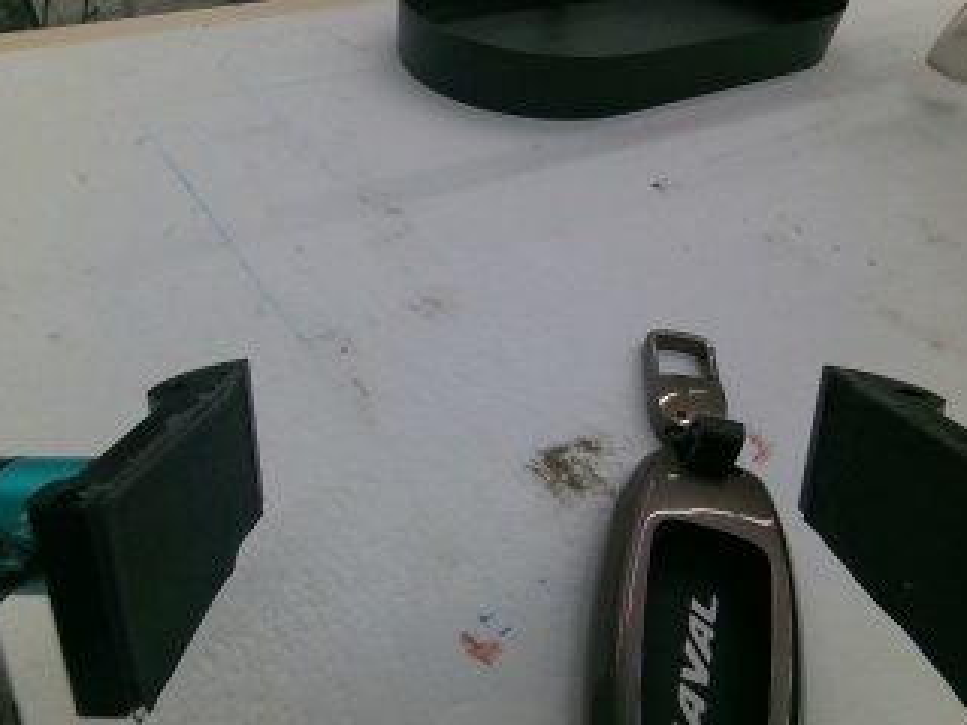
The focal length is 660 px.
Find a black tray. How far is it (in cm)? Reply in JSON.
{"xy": [578, 58], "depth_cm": 29.9}
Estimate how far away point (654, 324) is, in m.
0.22
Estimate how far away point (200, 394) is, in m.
0.08
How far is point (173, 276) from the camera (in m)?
0.22
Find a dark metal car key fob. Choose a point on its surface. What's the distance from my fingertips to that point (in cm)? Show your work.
Where the fingertips would meet: at (521, 406), depth ≈ 11.4 cm
Dark metal car key fob: at (693, 666), depth ≈ 13.3 cm
Ahead = object depth - fingertip depth = 13.3 - 11.4 = 1.9 cm
Right of the fingertips ≈ 3.7 cm
Down from the fingertips ≈ 5.4 cm
Total distance = √(ahead² + right² + down²) = √(1.9² + 3.7² + 5.4²) = 6.8 cm
